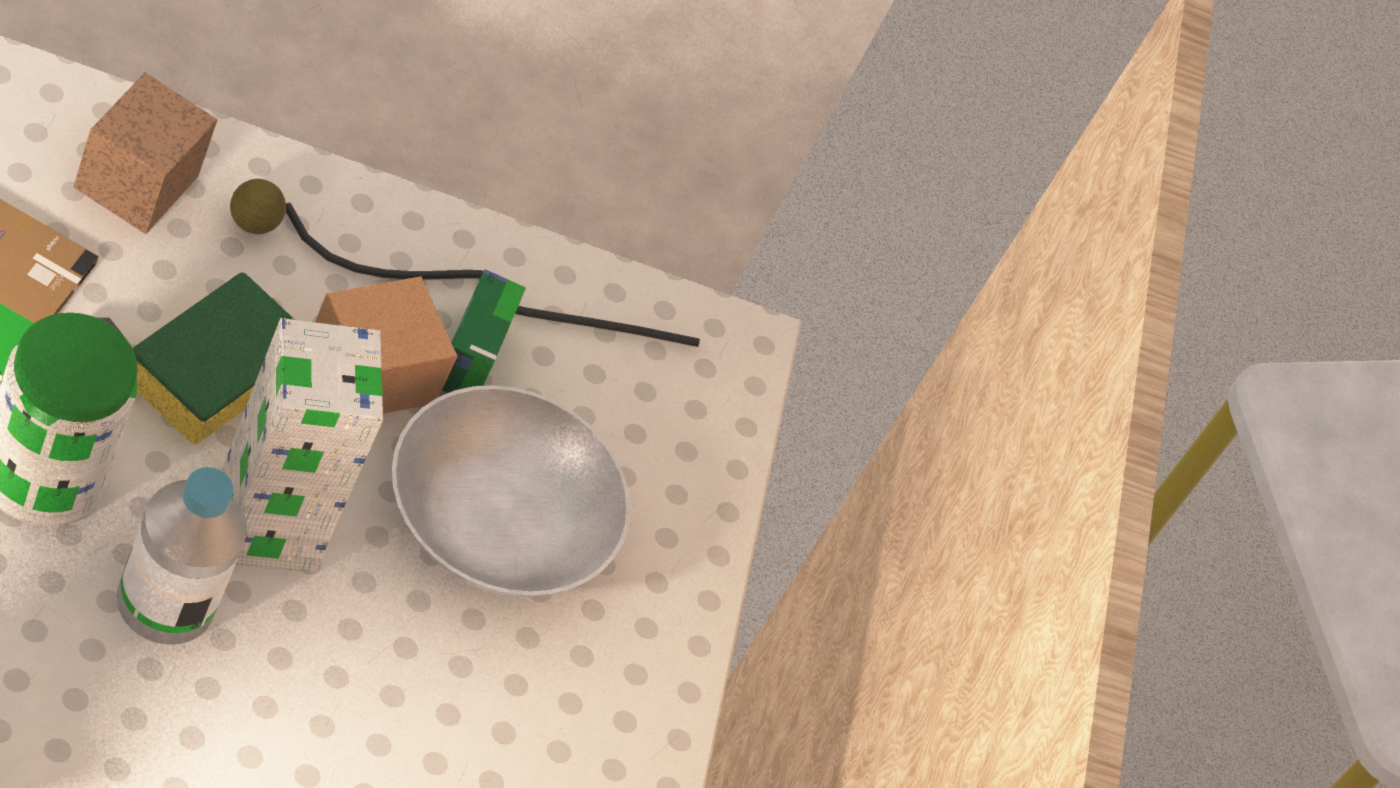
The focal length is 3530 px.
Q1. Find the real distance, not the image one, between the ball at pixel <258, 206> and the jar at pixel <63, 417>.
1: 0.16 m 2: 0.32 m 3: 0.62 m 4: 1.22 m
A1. 2

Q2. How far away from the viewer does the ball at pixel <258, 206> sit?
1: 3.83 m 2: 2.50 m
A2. 2

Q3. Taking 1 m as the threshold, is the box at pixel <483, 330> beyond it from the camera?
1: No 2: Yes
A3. 2

